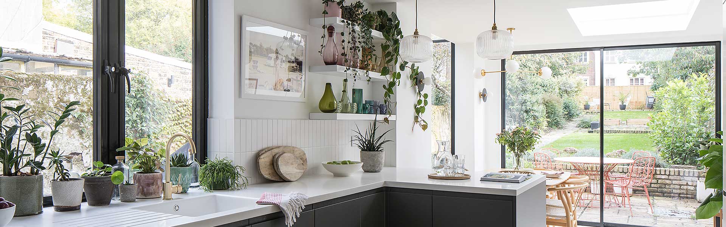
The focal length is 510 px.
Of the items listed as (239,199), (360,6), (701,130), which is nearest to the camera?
(239,199)

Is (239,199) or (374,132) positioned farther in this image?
(374,132)

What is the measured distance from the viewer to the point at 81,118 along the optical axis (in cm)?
212

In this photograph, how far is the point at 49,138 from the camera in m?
2.01

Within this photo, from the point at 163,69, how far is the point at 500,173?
1.90 m

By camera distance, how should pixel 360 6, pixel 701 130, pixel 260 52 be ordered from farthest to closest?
pixel 701 130
pixel 360 6
pixel 260 52

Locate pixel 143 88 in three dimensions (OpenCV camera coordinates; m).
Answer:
(-1.01, -0.11, 2.37)

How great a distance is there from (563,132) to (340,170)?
4.13 m

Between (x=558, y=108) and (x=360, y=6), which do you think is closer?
(x=360, y=6)

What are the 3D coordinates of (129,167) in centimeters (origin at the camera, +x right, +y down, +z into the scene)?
(-101, 23, 221)

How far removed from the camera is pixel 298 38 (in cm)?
312

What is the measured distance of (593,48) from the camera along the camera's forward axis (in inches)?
237

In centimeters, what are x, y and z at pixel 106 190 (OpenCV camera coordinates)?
(-100, 30, 200)

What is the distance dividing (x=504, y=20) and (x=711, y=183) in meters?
2.70

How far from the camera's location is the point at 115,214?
1832 millimetres

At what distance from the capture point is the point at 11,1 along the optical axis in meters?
1.90

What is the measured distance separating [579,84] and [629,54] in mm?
629

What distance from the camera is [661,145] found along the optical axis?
5.77 m

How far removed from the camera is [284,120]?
2965 millimetres

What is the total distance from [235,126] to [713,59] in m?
5.33

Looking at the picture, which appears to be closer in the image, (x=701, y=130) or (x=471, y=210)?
(x=471, y=210)

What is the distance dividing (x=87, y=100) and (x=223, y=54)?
2.37 feet

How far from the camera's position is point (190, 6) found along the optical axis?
263 centimetres
